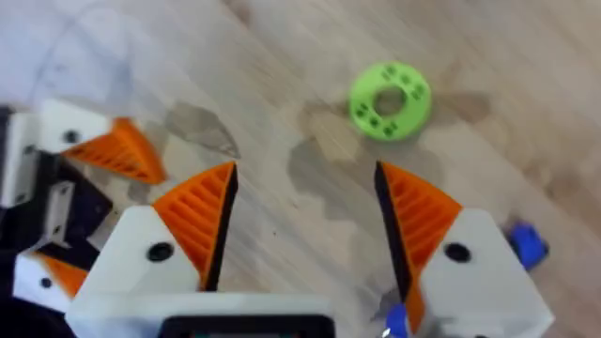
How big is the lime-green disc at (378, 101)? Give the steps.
Physical size ≈ 8.6 cm
Edges: (350, 101), (430, 101)
Size in pixels = 430 − 350 = 80 px
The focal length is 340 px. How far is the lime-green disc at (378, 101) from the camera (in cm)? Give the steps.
Distance = focal length × physical size / size in pixels = 340 × 8.6 / 80 = 36.5 cm
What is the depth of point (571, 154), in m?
0.382
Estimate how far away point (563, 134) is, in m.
0.381
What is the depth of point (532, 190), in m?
0.393
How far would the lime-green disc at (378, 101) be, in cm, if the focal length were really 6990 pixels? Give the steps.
Distance = focal length × physical size / size in pixels = 6990 × 8.6 / 80 = 751.4 cm
